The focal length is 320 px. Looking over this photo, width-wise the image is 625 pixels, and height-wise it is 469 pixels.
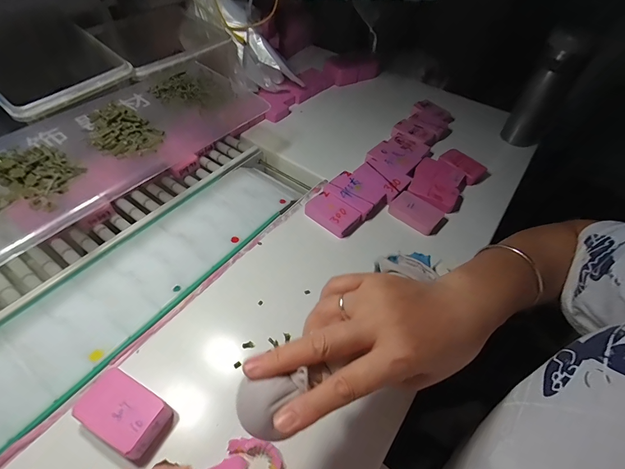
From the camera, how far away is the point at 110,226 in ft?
1.436

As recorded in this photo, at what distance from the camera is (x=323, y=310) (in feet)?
0.770

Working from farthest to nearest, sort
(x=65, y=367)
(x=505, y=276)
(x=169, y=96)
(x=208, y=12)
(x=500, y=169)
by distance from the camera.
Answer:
(x=500, y=169) > (x=208, y=12) > (x=169, y=96) > (x=65, y=367) > (x=505, y=276)

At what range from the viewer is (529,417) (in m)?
0.211

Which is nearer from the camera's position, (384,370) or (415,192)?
(384,370)

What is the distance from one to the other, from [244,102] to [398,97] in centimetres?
45.8

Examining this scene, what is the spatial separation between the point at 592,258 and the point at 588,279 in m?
0.024

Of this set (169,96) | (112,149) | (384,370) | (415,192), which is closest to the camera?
(384,370)

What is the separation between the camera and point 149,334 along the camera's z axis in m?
0.344

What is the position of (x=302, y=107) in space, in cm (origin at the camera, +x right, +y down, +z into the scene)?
(-2.1, -26.1, 65.8)

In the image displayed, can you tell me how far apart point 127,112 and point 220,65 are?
265 mm

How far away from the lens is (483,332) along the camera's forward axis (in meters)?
0.235

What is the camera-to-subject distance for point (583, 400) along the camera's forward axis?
0.630 feet

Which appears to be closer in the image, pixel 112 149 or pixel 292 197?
pixel 112 149

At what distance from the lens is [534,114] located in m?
0.633

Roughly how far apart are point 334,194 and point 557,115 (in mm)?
503

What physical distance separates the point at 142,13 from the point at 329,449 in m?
0.745

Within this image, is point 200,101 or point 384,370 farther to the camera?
point 200,101

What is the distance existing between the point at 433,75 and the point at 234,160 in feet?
1.813

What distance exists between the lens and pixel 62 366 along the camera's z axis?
12.35 inches

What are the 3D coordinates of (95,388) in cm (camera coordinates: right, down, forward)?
(-19.7, 14.0, 29.1)

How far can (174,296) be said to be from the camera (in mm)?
368

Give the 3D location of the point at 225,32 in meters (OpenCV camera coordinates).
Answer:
(-0.156, -0.361, 0.571)
